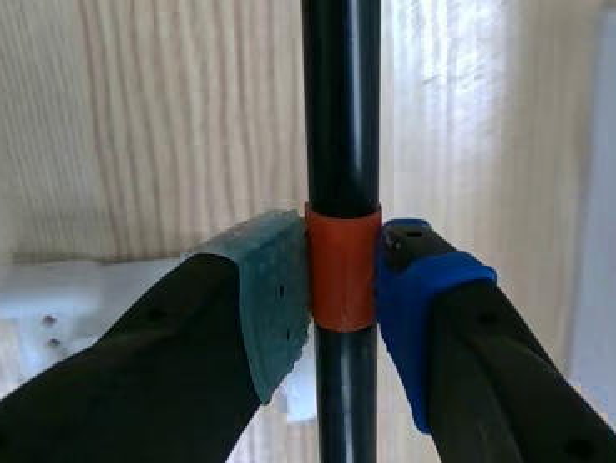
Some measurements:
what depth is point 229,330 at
9.7 centimeters
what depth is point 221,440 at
9.8 centimeters
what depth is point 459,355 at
8.3 centimeters
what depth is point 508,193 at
22.8 centimeters
